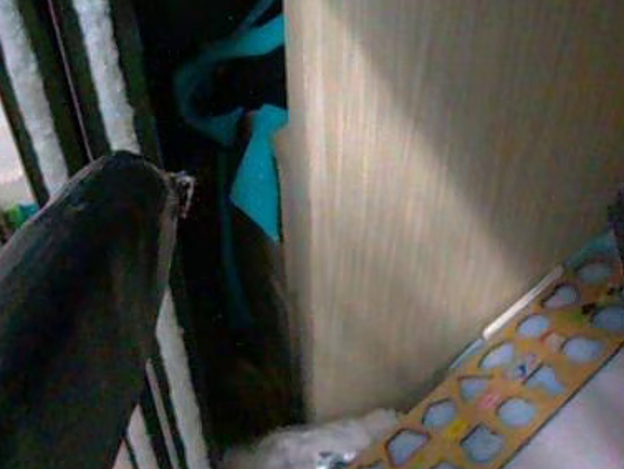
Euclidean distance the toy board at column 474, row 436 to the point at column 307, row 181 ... 237 millimetres
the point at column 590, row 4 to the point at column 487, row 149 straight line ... 117 millimetres
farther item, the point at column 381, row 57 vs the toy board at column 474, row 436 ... the toy board at column 474, row 436
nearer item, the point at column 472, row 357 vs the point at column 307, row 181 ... the point at column 307, row 181
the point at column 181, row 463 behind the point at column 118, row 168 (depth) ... 333 millimetres
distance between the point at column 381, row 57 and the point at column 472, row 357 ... 295 millimetres
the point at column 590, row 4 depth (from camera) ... 418 millimetres
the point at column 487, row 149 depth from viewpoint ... 459 millimetres
